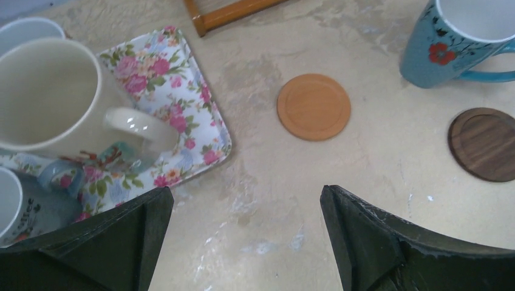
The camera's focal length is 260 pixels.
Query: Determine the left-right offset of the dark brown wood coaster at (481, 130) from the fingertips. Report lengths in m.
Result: 0.266 m to the right
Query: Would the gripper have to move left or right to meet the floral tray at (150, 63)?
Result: left
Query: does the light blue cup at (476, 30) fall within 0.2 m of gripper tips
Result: no
